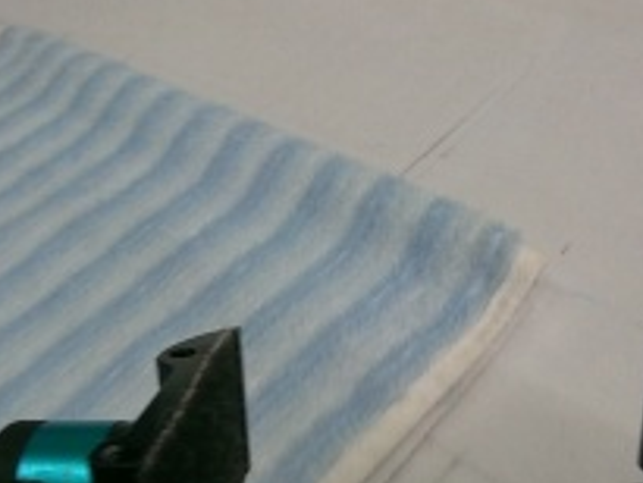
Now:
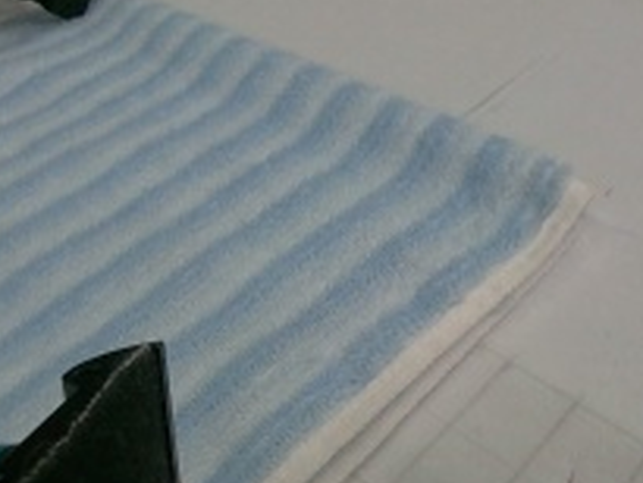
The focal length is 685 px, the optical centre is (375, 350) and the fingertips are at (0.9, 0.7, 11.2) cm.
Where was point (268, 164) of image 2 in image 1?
[200, 238]
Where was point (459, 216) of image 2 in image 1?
[403, 291]
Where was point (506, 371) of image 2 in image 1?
[456, 469]
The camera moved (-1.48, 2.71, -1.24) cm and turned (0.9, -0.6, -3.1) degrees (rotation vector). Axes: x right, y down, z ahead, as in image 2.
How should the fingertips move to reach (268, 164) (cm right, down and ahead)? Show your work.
In image 1: (200, 238)
Lens distortion: small
With the camera's turn undone = (200, 238) rotated by (-0.9, 0.6, 3.1) degrees = (214, 240)
Parallax in y = 240 - 164 = 76 px
Pixels from centre = 240 - 350 = -110 px
Depth = (focal length * move down - pixels from centre * move ahead) / parallax = (685 * 2.71 - (-110) * (-1.24)) / 76 = (1856.35 - 136.4) / 76 = 1719.95 / 76 = 22.6 cm
Right of the camera = (x - centre x) * depth / focal length = (268 - 375) * 22.6 / 685 = -3.5 cm
Down from the camera = (y - centre y) * depth / focal length = (164 - 350) * 22.6 / 685 = -6.1 cm
From the fingertips = (right, down, depth) - fingertips = (-3.5, -6.1, 22.6) - (0.9, 0.7, 11.2) = (-4.4, -6.8, 11.4) cm
If I closed now, would that point be between the fingertips? no
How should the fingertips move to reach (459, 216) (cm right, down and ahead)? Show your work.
In image 1: (403, 291)
Lens distortion: small
With the camera's turn undone = (403, 291) rotated by (-0.9, 0.6, 3.1) degrees = (413, 304)
Parallax in y = 304 - 216 = 88 px
Pixels from centre = 304 - 350 = -46 px
Depth = (focal length * move down - pixels from centre * move ahead) / parallax = (685 * 2.71 - (-46) * (-1.24)) / 88 = (1856.35 - 57.04) / 88 = 1799.31 / 88 = 20.4 cm
Right of the camera = (x - centre x) * depth / focal length = (459 - 375) * 20.4 / 685 = 2.5 cm
Down from the camera = (y - centre y) * depth / focal length = (216 - 350) * 20.4 / 685 = -4.0 cm
From the fingertips = (right, down, depth) - fingertips = (2.5, -4.0, 20.4) - (0.9, 0.7, 11.2) = (1.6, -4.7, 9.2) cm
If I closed now, would that point be between the fingertips? no
